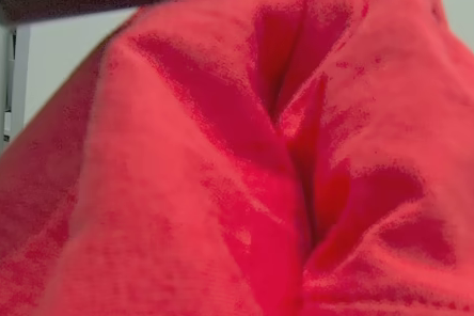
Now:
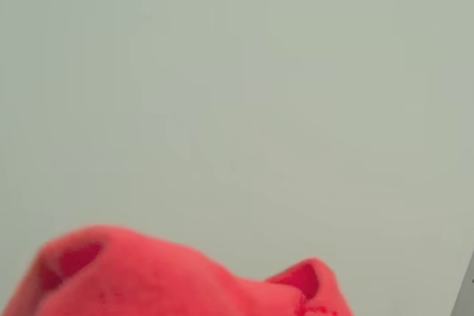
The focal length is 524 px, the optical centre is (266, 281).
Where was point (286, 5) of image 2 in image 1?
out of view
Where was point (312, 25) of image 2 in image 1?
out of view
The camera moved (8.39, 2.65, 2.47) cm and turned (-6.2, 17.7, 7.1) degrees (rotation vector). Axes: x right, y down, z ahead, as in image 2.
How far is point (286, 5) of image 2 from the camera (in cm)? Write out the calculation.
Match in image 1: out of view, so can't triangulate
Depth ~ 52.3 cm
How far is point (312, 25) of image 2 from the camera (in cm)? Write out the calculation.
Match in image 1: out of view, so can't triangulate
Depth ~ 52.8 cm
